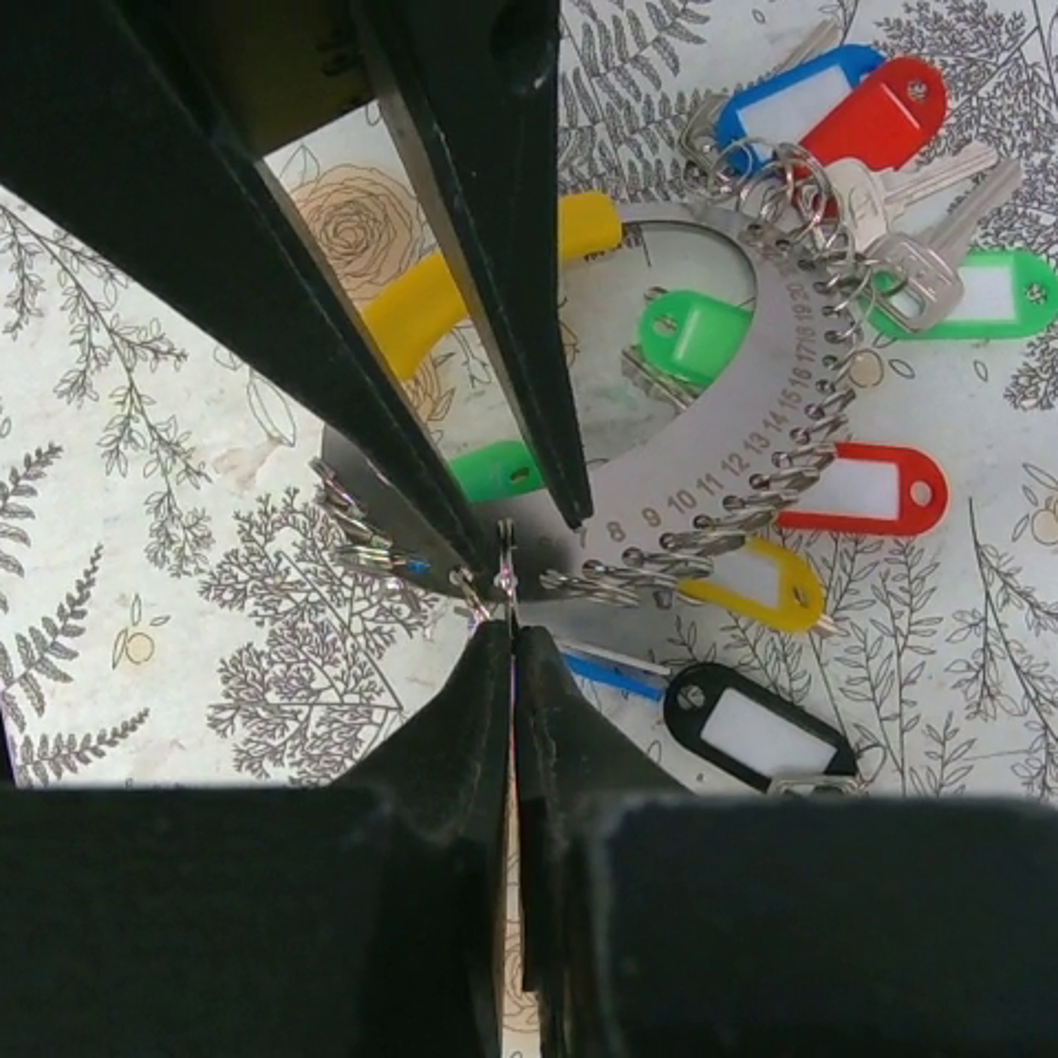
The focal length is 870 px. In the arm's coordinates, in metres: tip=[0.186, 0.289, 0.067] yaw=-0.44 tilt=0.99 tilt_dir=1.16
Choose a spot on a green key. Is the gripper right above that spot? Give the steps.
Green key: at (1012, 298)
Where the gripper would land: (529, 644)
Error right in the picture ≈ 0.120 m
Error up in the picture ≈ 0.084 m
Picture right, in the arm's axes = (cos(yaw), sin(yaw)) = (cos(-0.44), sin(-0.44)) = (0.905, -0.426)
Picture up, in the arm's axes = (-sin(yaw), cos(yaw)) = (0.426, 0.905)
Move = error right × picture right + error up × picture up = 0.120 × (0.905, -0.426) + 0.084 × (0.426, 0.905) = (0.144, 0.025) m
Goal = tip + move = (0.186, 0.289) + (0.144, 0.025) = (0.330, 0.314) m
Distance to move = √(0.144² + 0.025²) = 0.146 m
Lined up (within 0.02 m)? 0.146 ≥ 0.02, so no
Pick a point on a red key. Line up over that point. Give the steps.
Red key: at (891, 115)
Where the gripper would land: (529, 644)
Error right in the picture ≈ 0.088 m
Error up in the picture ≈ 0.127 m
Picture right, in the arm's axes = (cos(yaw), sin(yaw)) = (cos(-0.44), sin(-0.44)) = (0.905, -0.426)
Picture up, in the arm's axes = (-sin(yaw), cos(yaw)) = (0.426, 0.905)
Move = error right × picture right + error up × picture up = 0.088 × (0.905, -0.426) + 0.127 × (0.426, 0.905) = (0.134, 0.077) m
Goal = tip + move = (0.186, 0.289) + (0.134, 0.077) = (0.320, 0.366) m
Distance to move = √(0.134² + 0.077²) = 0.155 m
Already lined up (within 0.02 m)? 0.155 ≥ 0.02, so no
